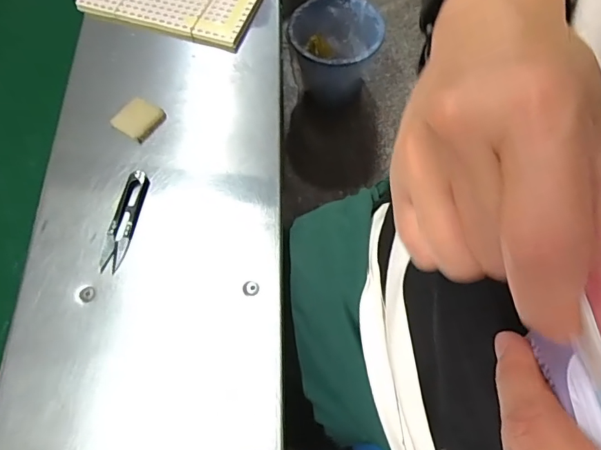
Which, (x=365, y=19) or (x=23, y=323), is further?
(x=365, y=19)

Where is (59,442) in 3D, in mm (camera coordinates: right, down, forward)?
(-193, 174, 358)

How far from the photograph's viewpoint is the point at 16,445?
35.4cm

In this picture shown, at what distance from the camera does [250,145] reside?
465mm

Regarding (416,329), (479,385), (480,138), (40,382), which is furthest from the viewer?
(40,382)

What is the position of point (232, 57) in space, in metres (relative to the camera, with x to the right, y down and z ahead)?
(-0.079, -0.194, 0.518)

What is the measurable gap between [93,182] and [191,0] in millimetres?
258

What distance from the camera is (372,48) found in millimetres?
1169

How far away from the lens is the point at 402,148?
0.146m

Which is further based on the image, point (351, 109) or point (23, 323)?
point (351, 109)

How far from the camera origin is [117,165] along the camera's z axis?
45.8 centimetres

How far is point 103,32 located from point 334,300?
1.375 feet

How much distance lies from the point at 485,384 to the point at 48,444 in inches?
13.33

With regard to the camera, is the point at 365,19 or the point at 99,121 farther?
the point at 365,19

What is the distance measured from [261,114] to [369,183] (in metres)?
0.822

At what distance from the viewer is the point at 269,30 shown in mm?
534

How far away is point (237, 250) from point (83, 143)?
0.674ft

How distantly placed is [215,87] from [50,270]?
0.252 m

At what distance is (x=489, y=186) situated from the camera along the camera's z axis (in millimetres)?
130

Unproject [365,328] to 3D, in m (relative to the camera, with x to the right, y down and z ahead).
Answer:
(0.043, 0.069, 0.296)

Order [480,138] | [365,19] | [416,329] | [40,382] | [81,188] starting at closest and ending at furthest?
[480,138] → [416,329] → [40,382] → [81,188] → [365,19]

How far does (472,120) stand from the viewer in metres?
0.126

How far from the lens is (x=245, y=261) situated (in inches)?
16.39
